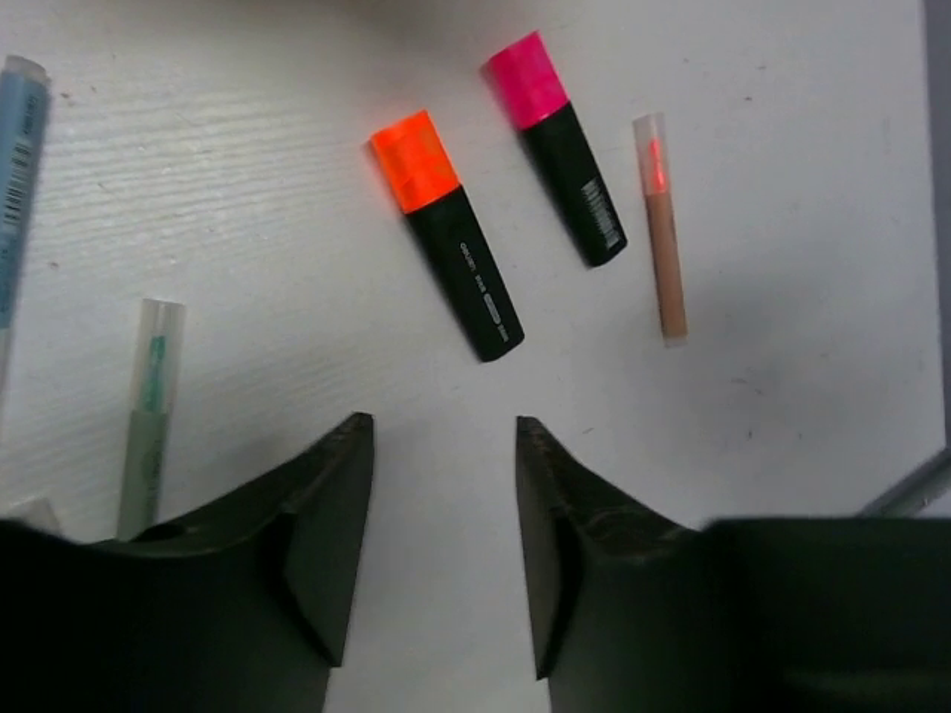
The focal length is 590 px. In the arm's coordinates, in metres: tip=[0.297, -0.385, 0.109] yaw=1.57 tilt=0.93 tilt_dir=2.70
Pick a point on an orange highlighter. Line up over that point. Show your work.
Orange highlighter: at (446, 230)
Where the gripper would land: (333, 387)
Gap right in the picture ~ 0.042 m
Gap up in the picture ~ 0.062 m
Picture right, in the arm's axes = (cos(yaw), sin(yaw)) = (cos(1.57), sin(1.57)) = (0.001, 1.000)
Picture up, in the arm's axes = (-sin(yaw), cos(yaw)) = (-1.000, 0.001)
Move = gap right * picture right + gap up * picture up = 0.042 * (0.001, 1.000) + 0.062 * (-1.000, 0.001) = (-0.062, 0.042) m
Goal = tip + move = (0.297, -0.385) + (-0.062, 0.042) = (0.235, -0.343) m
Length of the move = sqrt((-0.062)**2 + 0.042**2) = 0.075 m
Already lined up (within 0.02 m)? 0.075 >= 0.02, so no
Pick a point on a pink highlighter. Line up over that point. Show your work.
Pink highlighter: at (553, 147)
Where the gripper would land: (333, 387)
Gap right in the picture ~ 0.094 m
Gap up in the picture ~ 0.101 m
Picture right, in the arm's axes = (cos(yaw), sin(yaw)) = (cos(1.57), sin(1.57)) = (0.001, 1.000)
Picture up, in the arm's axes = (-sin(yaw), cos(yaw)) = (-1.000, 0.001)
Move = gap right * picture right + gap up * picture up = 0.094 * (0.001, 1.000) + 0.101 * (-1.000, 0.001) = (-0.101, 0.094) m
Goal = tip + move = (0.297, -0.385) + (-0.101, 0.094) = (0.196, -0.291) m
Length of the move = sqrt((-0.101)**2 + 0.094**2) = 0.138 m
Already lined up (within 0.02 m)? 0.138 >= 0.02, so no
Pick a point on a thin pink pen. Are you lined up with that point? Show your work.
Thin pink pen: at (660, 223)
Where the gripper would land: (333, 387)
Gap right in the picture ~ 0.168 m
Gap up in the picture ~ 0.075 m
Picture right, in the arm's axes = (cos(yaw), sin(yaw)) = (cos(1.57), sin(1.57)) = (0.001, 1.000)
Picture up, in the arm's axes = (-sin(yaw), cos(yaw)) = (-1.000, 0.001)
Move = gap right * picture right + gap up * picture up = 0.168 * (0.001, 1.000) + 0.075 * (-1.000, 0.001) = (-0.075, 0.168) m
Goal = tip + move = (0.297, -0.385) + (-0.075, 0.168) = (0.222, -0.217) m
Length of the move = sqrt((-0.075)**2 + 0.168**2) = 0.184 m
Lined up (within 0.02 m)? 0.184 >= 0.02, so no
